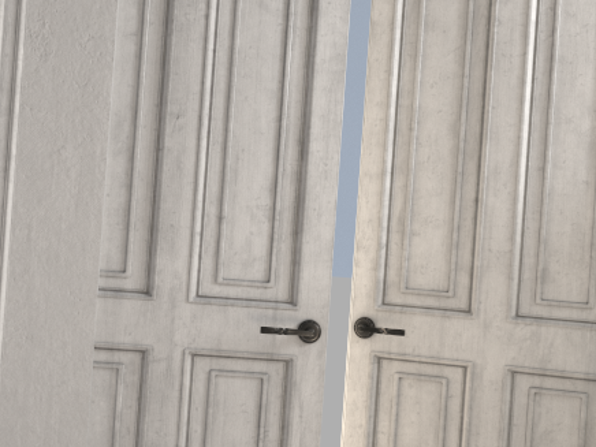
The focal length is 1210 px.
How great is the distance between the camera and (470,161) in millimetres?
4424

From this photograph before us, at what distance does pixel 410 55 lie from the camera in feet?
14.8

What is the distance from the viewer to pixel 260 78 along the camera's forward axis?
4.14 metres

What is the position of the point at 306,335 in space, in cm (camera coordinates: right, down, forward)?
(3, 38, 410)

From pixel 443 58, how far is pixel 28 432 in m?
1.99

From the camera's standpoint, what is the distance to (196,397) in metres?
4.12

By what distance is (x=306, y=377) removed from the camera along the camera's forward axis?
412 centimetres

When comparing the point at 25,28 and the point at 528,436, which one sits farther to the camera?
the point at 528,436

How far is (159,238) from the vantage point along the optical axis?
4.08 meters

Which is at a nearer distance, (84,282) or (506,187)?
(84,282)

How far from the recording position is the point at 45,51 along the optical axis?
4.05m

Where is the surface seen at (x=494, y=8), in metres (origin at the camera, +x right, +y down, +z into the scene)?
(0.70, -0.77, 4.39)

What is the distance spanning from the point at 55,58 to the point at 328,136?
96 cm

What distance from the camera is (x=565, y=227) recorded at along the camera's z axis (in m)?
4.31

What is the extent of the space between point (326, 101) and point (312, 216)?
394 millimetres

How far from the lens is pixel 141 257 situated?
4.10 meters

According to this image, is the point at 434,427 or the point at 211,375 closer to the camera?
the point at 211,375

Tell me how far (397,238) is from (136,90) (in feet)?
3.68

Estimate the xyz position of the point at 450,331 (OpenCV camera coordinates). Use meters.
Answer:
(0.55, 0.39, 4.41)

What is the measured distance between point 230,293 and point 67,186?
2.16ft

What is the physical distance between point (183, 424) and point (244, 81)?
1.18 metres
